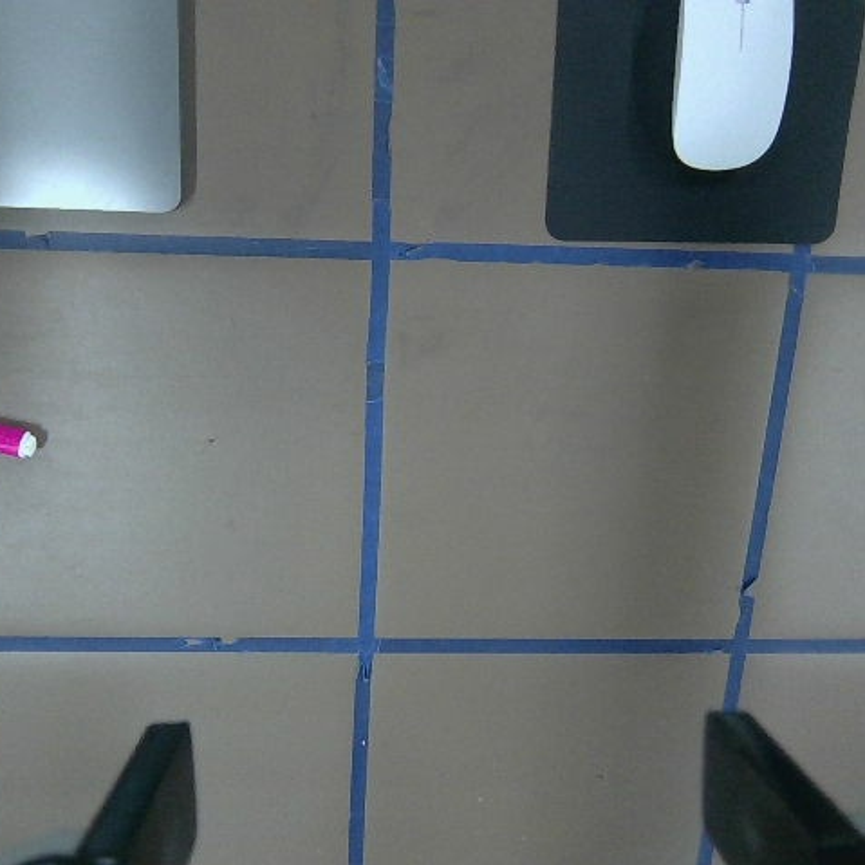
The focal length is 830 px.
Q1. Say whether the arm needs to shift left or right to align with the mouse seen at x=735, y=44.
A1. right

Q2. What is the distance between the camera and the mouse seen at x=735, y=44?
A2. 0.422m

